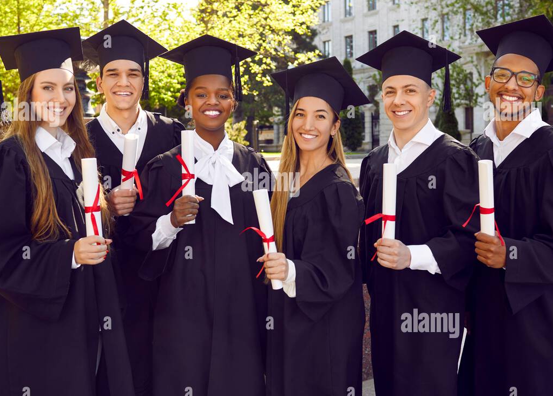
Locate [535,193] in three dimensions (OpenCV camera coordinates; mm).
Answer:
(1295, -21, 3074)

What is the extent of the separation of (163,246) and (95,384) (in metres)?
0.76

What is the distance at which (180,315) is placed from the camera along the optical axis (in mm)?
3099

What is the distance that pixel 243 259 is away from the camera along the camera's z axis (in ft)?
10.4

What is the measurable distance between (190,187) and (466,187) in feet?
4.42

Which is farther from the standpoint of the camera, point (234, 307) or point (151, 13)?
point (151, 13)

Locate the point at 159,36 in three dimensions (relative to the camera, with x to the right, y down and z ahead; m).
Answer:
(-2.77, -3.83, 14.59)

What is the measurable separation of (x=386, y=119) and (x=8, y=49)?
42723 millimetres

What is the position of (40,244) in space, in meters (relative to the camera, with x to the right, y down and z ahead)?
(-1.06, 0.21, 2.75)

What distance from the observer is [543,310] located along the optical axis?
3090 millimetres

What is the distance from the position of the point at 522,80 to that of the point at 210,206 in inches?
69.5

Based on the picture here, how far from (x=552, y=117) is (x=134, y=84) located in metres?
27.8

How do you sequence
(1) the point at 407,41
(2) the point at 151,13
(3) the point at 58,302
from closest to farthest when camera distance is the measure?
1. (3) the point at 58,302
2. (1) the point at 407,41
3. (2) the point at 151,13

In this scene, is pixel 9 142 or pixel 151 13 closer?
pixel 9 142

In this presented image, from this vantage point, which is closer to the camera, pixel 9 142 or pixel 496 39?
pixel 9 142

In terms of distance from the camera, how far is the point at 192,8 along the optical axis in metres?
16.2

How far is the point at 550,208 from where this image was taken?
299 cm

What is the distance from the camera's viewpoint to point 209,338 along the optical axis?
10.2ft

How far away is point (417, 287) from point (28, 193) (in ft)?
6.30

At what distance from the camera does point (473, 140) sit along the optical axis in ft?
12.2

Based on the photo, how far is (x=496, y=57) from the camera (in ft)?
11.4

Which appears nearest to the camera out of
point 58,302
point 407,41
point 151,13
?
point 58,302

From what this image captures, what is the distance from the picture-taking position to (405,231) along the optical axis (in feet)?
10.4
